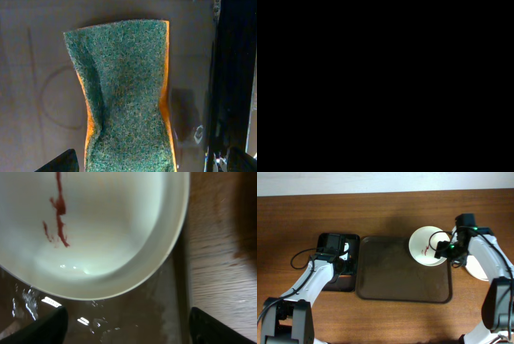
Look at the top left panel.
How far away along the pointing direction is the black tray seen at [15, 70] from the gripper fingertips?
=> 4.4 centimeters
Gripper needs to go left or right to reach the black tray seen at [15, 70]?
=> left
